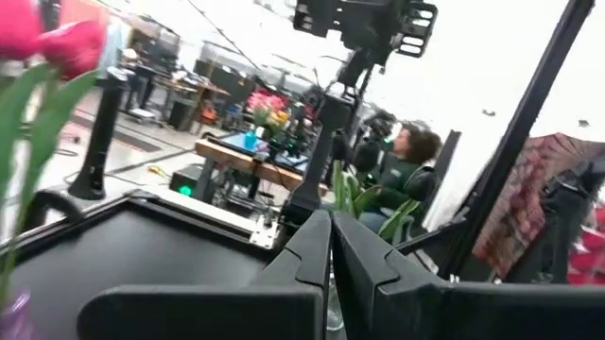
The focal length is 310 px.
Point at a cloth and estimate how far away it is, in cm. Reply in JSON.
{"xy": [553, 152], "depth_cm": 248.6}
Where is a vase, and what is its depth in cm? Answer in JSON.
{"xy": [15, 321], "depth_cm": 21.0}
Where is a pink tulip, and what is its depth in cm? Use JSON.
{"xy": [20, 18], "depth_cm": 20.4}
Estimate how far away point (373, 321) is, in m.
0.062
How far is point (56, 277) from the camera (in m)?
0.412
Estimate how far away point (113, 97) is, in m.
2.229
